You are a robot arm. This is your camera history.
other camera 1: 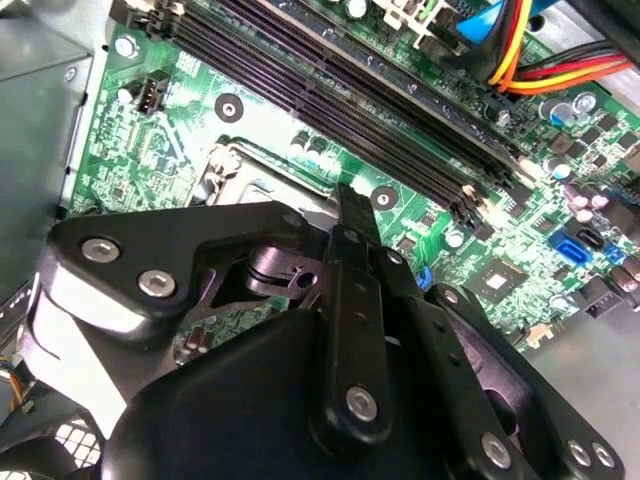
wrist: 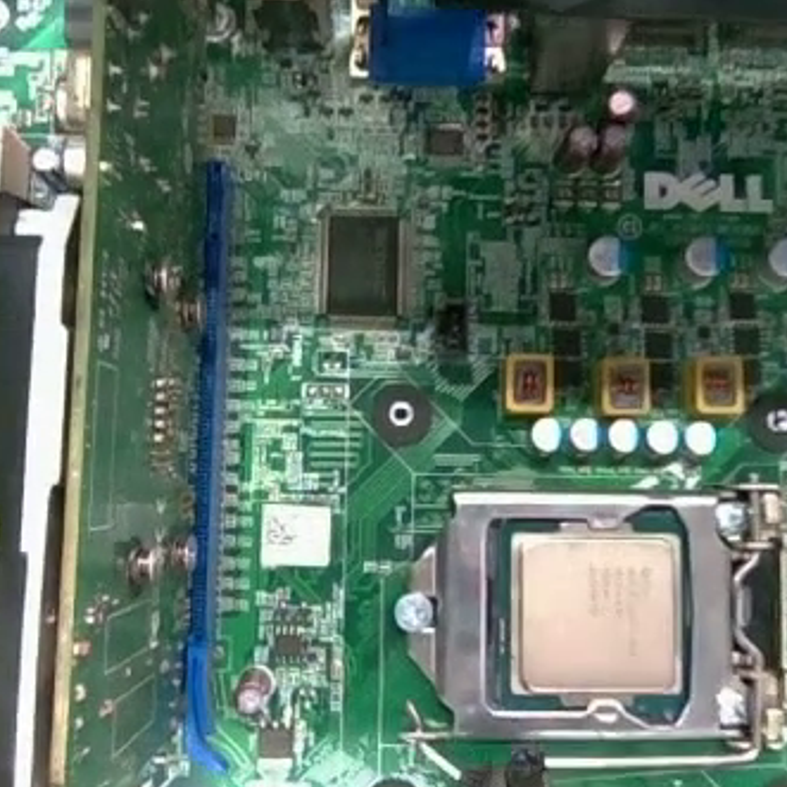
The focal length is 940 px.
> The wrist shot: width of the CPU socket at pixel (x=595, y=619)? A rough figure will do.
5 centimeters
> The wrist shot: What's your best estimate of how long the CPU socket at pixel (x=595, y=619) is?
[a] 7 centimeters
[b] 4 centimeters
a
